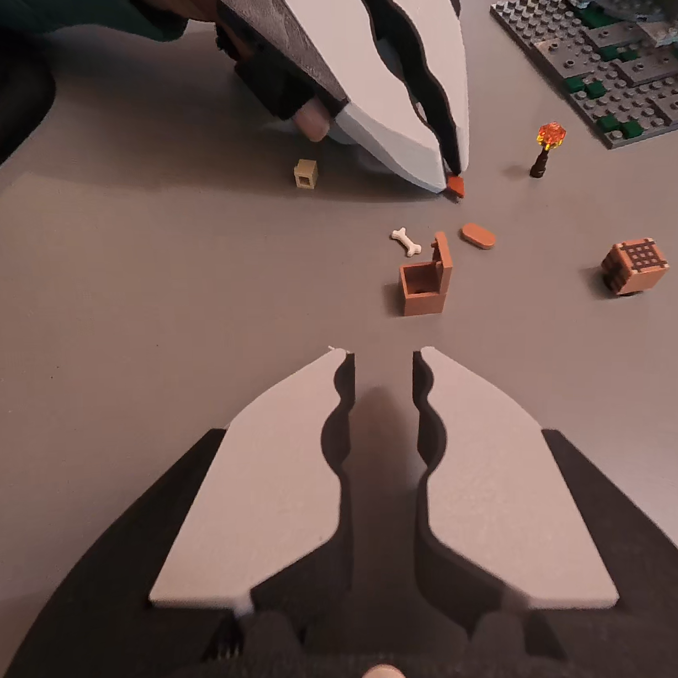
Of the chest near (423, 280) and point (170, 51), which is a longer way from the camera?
point (170, 51)

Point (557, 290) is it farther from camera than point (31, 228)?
nope

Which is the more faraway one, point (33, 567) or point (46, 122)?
point (46, 122)

